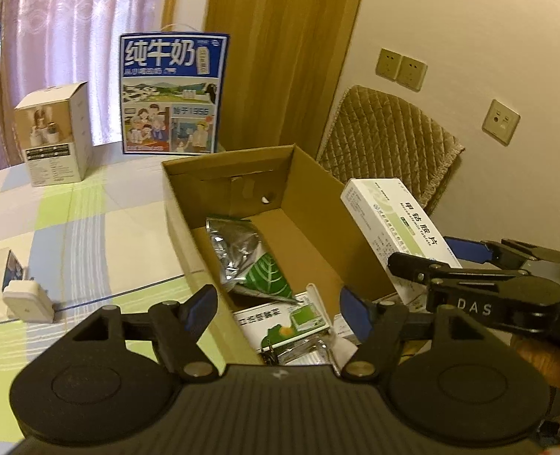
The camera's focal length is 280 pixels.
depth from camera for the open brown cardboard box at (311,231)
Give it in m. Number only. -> 0.422
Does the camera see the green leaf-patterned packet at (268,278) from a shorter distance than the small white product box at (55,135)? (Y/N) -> Y
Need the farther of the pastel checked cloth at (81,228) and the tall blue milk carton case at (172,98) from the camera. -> tall blue milk carton case
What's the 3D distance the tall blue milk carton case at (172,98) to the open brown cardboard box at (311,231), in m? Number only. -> 0.377
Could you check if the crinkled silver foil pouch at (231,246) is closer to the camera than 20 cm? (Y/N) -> N
